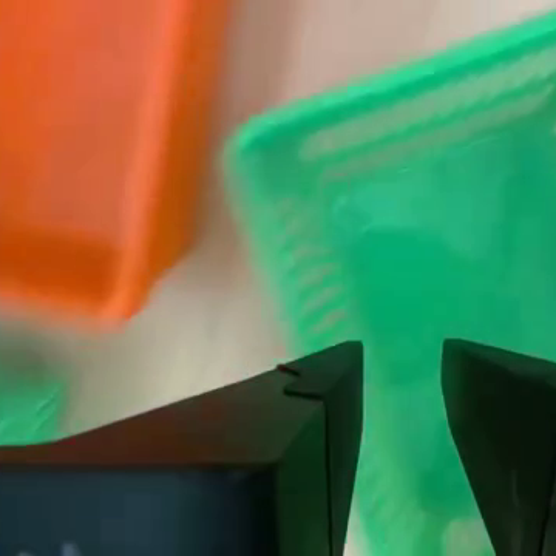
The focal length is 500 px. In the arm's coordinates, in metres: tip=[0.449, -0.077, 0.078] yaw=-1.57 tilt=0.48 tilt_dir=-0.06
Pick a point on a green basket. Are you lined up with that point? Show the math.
Green basket: at (487, 200)
Where the gripper would land: (373, 362)
Error right in the image ≈ 0.045 m
Error up in the image ≈ 0.062 m
Image right, in the arm's axes = (cos(yaw), sin(yaw)) = (cos(-1.57), sin(-1.57)) = (0.001, -1.000)
Image up, in the arm's axes = (-sin(yaw), cos(yaw)) = (1.000, 0.001)
Move = error right × image right + error up × image up = 0.045 × (0.001, -1.000) + 0.062 × (1.000, 0.001) = (0.062, -0.045) m
Goal = tip + move = (0.449, -0.077) + (0.062, -0.045) = (0.511, -0.122) m
Length of the move = √(0.062² + (-0.045)²) = 0.077 m
Lined up (within 0.02 m)? 0.077 ≥ 0.02, so no
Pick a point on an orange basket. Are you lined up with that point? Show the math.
Orange basket: at (33, 110)
Where the gripper would land: (373, 362)
Error right in the image ≈ -0.128 m
Error up in the image ≈ 0.095 m
Image right, in the arm's axes = (cos(yaw), sin(yaw)) = (cos(-1.57), sin(-1.57)) = (0.001, -1.000)
Image up, in the arm's axes = (-sin(yaw), cos(yaw)) = (1.000, 0.001)
Move = error right × image right + error up × image up = -0.128 × (0.001, -1.000) + 0.095 × (1.000, 0.001) = (0.095, 0.128) m
Goal = tip + move = (0.449, -0.077) + (0.095, 0.128) = (0.544, 0.051) m
Length of the move = √(0.095² + 0.128²) = 0.159 m
Lined up (within 0.02 m)? 0.159 ≥ 0.02, so no
